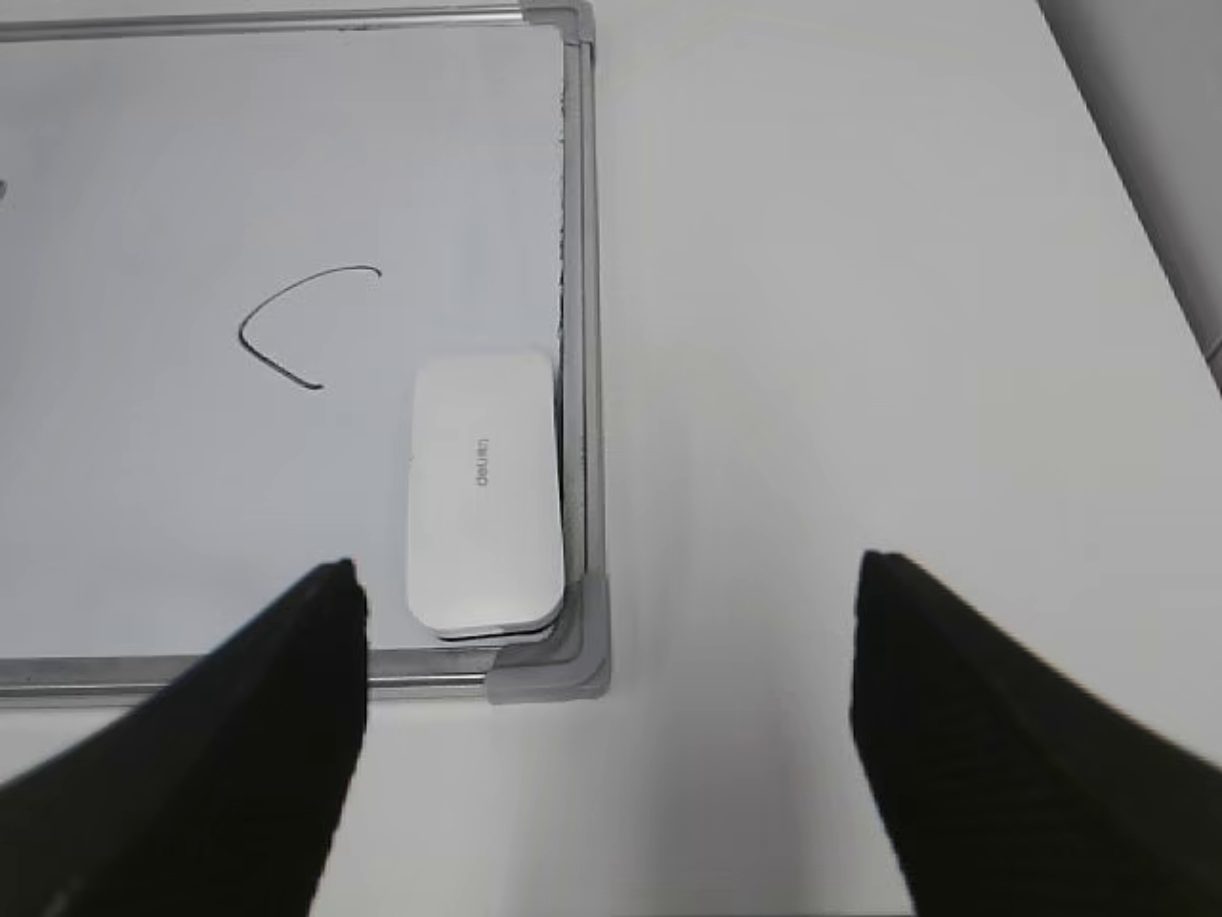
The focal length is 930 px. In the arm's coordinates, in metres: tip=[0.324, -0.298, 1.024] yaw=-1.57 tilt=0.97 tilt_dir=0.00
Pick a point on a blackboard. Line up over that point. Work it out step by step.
Blackboard: at (583, 289)
Going straight down, the gripper lands at: (597, 847)
Offset right in the image: about -0.005 m
Offset up in the image: about 0.249 m
Image right, in the arm's axes = (cos(yaw), sin(yaw)) = (cos(-1.57), sin(-1.57)) = (0.001, -1.000)
Image up, in the arm's axes = (-sin(yaw), cos(yaw)) = (1.000, 0.001)
Move = offset right * image right + offset up * image up = -0.005 * (0.001, -1.000) + 0.249 * (1.000, 0.001) = (0.249, 0.005) m
Target = tip + move = (0.324, -0.298) + (0.249, 0.005) = (0.573, -0.293) m
Length of the move = sqrt(0.249^2 + 0.005^2) = 0.249 m
Lined up before moving (within 0.02 m)? 0.249 >= 0.02, so no
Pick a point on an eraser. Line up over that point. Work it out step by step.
Eraser: at (485, 491)
Going straight down, the gripper lands at: (597, 847)
Offset right in the image: about -0.044 m
Offset up in the image: about 0.133 m
Image right, in the arm's axes = (cos(yaw), sin(yaw)) = (cos(-1.57), sin(-1.57)) = (0.001, -1.000)
Image up, in the arm's axes = (-sin(yaw), cos(yaw)) = (1.000, 0.001)
Move = offset right * image right + offset up * image up = -0.044 * (0.001, -1.000) + 0.133 * (1.000, 0.001) = (0.133, 0.044) m
Target = tip + move = (0.324, -0.298) + (0.133, 0.044) = (0.457, -0.254) m
Length of the move = sqrt(0.133^2 + 0.044^2) = 0.140 m
Lined up before moving (within 0.02 m)? 0.140 >= 0.02, so no
